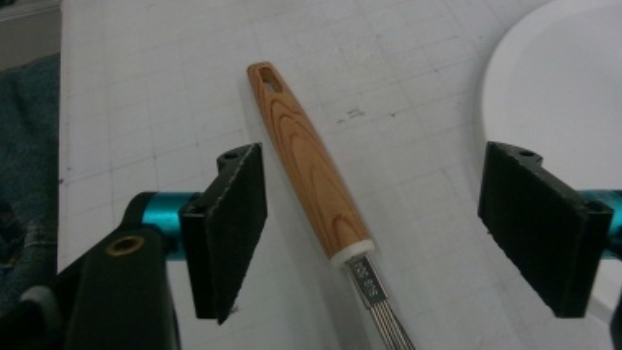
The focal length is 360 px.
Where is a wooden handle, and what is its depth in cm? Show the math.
Location: (309, 165)
Edges: (286, 169), (325, 150)
Span in the image = √((325 − 286)² + (169 − 150)²) = 43 px
Actual span ≈ 2.0 cm
Depth = focal length × actual span ÷ span in the image = 360 × 2.0 ÷ 43 = 16.7 cm
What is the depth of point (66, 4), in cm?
24.9
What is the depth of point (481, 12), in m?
0.23
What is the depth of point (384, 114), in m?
0.20
